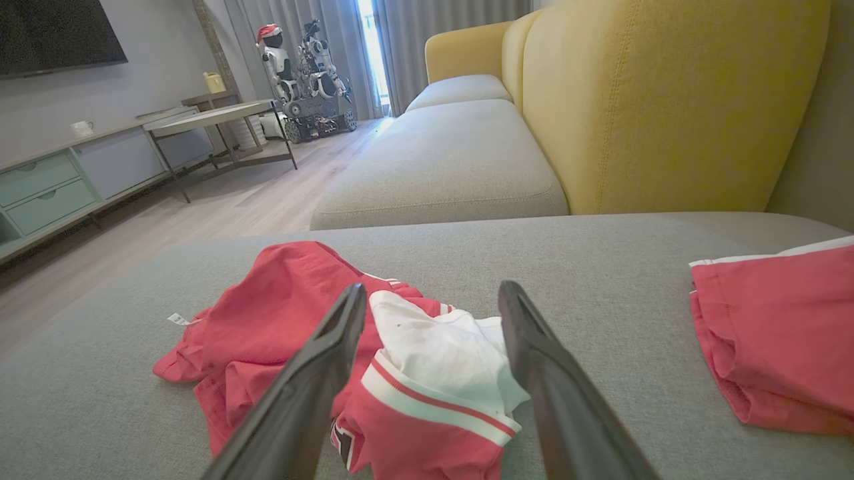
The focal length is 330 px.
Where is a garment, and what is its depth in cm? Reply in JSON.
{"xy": [425, 425], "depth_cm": 17.6}
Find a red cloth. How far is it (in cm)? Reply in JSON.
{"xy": [772, 304], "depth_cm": 23.2}
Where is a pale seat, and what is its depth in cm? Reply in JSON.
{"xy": [455, 165], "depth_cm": 75.8}
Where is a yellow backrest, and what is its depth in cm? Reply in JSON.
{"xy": [668, 82], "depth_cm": 45.4}
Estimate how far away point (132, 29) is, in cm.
224.8
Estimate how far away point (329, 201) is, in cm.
73.7
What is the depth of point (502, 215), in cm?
64.9
